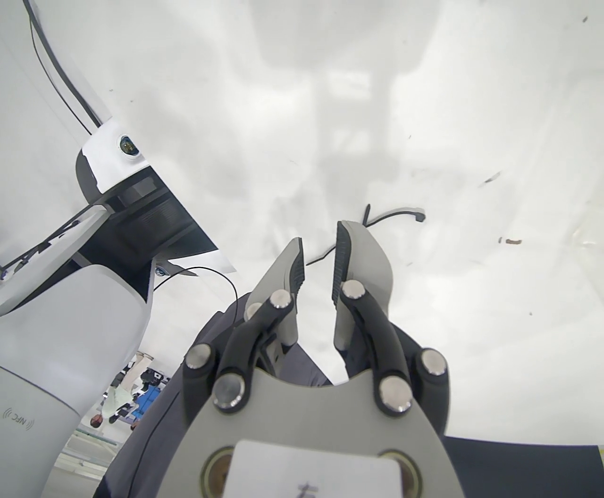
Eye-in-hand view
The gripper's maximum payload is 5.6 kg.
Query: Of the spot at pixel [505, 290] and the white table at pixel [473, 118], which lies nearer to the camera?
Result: the white table at pixel [473, 118]
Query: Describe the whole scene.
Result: A wrist camera looks past a grey gripper with black linkages at a glossy white surface marked with a few small specks and faint reflections. White and black robot equipment with cables is on the left, and people can be seen in the background at the lower left. A thin curved item lies just beyond the gripper's fingertips.
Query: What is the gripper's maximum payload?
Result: The gripper's maximum payload is 5.6 kg.
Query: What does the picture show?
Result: A grey two-fingered robot gripper is held open over a shiny white surface with a thin, curved dark and light object lying on it.
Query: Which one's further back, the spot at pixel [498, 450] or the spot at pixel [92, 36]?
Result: the spot at pixel [498, 450]
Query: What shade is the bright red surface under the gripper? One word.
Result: White
